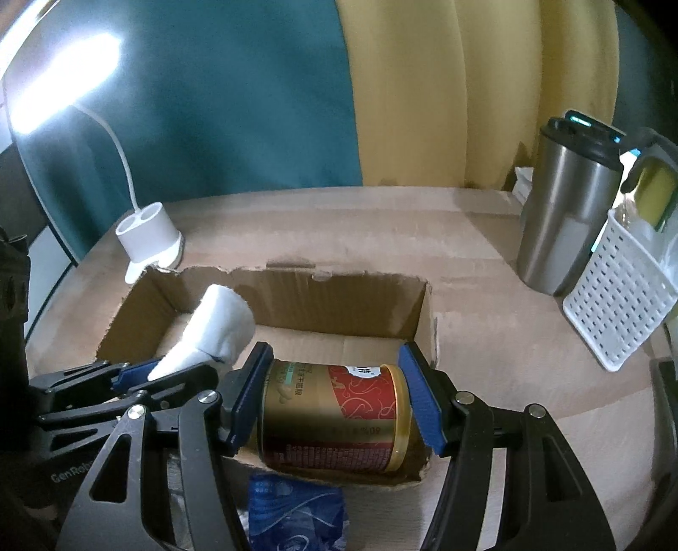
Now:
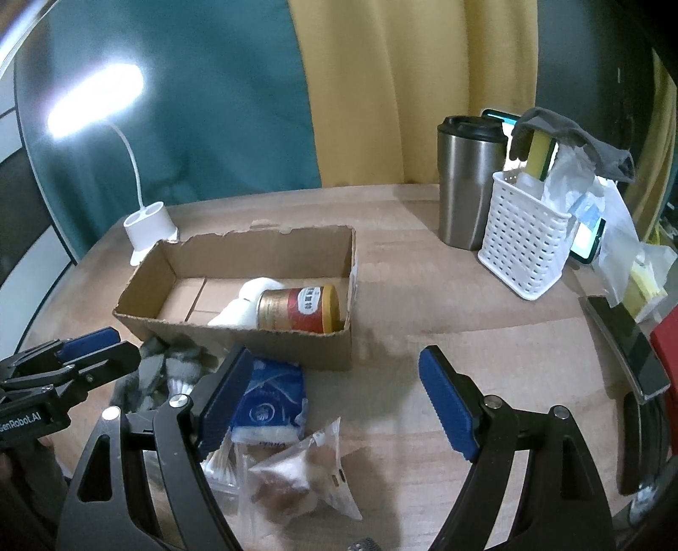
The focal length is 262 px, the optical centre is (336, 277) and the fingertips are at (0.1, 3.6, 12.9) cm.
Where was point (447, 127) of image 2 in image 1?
[553, 133]
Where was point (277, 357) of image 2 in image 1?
[310, 477]
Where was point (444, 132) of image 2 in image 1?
[551, 139]
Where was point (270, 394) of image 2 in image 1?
[301, 524]
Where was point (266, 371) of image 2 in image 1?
[295, 495]
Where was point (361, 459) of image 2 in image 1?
out of view
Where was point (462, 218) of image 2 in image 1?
[554, 256]
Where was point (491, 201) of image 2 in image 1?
[596, 244]
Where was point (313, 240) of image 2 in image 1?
[364, 292]
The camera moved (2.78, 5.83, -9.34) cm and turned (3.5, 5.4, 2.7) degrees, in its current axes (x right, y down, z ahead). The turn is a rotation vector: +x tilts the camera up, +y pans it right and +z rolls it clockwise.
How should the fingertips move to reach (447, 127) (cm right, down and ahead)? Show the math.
In image 1: (553, 133)
Lens distortion: too large to triangulate
Estimated depth: about 23.9 cm
Right of the camera: about 12.4 cm
Down from the camera: about -16.8 cm
From the fingertips = (right, down, depth) - fingertips = (12.4, -16.8, 23.9) - (0.1, 3.6, 12.9) = (12.3, -20.4, 11.0) cm
Would the fingertips close on that exact spot? no
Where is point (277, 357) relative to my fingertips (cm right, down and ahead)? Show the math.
In image 1: (310, 477)
Lens distortion: too large to triangulate
Estimated depth: about 20.5 cm
Right of the camera: about -4.8 cm
Down from the camera: about 6.6 cm
From the fingertips = (right, down, depth) - fingertips = (-4.8, 6.6, 20.5) - (0.1, 3.6, 12.9) = (-4.9, 3.0, 7.6) cm
Would the fingertips close on that exact spot? no
